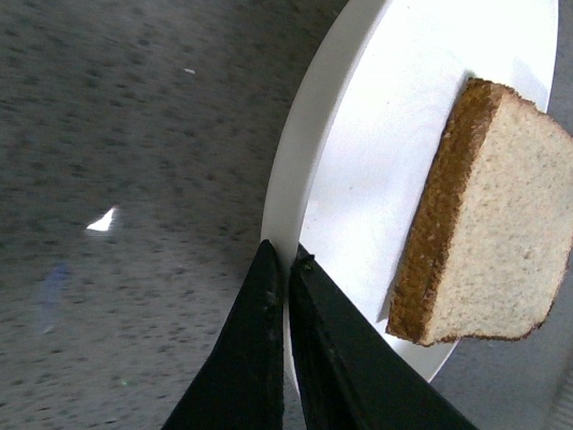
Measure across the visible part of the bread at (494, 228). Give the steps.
Actual size ≈ 9.7 cm
Edge pixels: (458, 337), (535, 107)
Size in the image = √((535 − 458)² + (337 − 107)²) = 243 px
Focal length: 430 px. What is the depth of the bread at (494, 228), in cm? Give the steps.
Depth = focal length × actual size / size in the image = 430 × 9.7 / 243 = 17.2 cm
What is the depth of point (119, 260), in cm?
13.1
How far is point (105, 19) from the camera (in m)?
0.116
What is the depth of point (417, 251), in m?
0.168
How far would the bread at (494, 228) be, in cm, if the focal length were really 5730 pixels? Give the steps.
Depth = focal length × actual size / size in the image = 5730 × 9.7 / 243 = 228.7 cm
